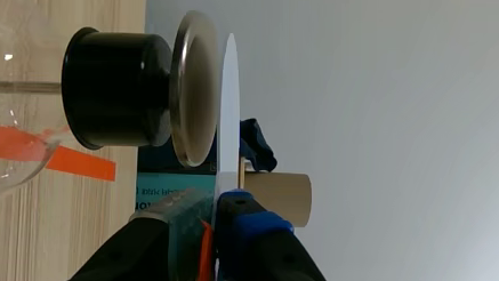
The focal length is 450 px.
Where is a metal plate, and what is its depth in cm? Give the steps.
Position in the image: (194, 89)
Edge pixels: (192, 166), (196, 12)
Apparent span = √((196 - 192)² + (166 - 12)²) = 154 px
Real span ≈ 4.5 cm
Distance from the camera = focal length × real span / apparent span = 450 × 4.5 / 154 = 13.1 cm
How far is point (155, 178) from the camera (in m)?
0.58
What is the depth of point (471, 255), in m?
1.30
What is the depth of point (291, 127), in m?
1.11
